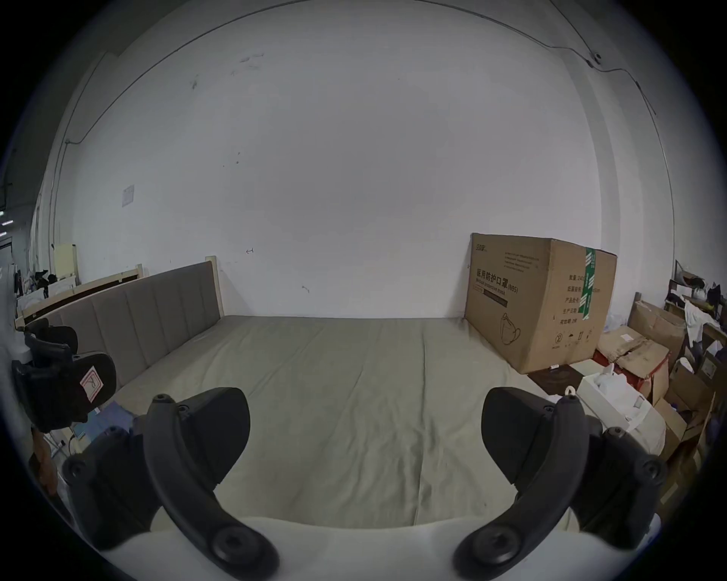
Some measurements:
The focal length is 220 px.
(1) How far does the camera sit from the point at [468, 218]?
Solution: 1047 mm.
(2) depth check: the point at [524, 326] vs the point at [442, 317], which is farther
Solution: The point at [442, 317].
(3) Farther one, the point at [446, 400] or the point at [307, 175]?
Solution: The point at [307, 175].
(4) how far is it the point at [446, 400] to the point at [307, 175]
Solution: 1167 mm.
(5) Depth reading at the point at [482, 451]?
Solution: 354 mm.
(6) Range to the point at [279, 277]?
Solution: 1156 mm.
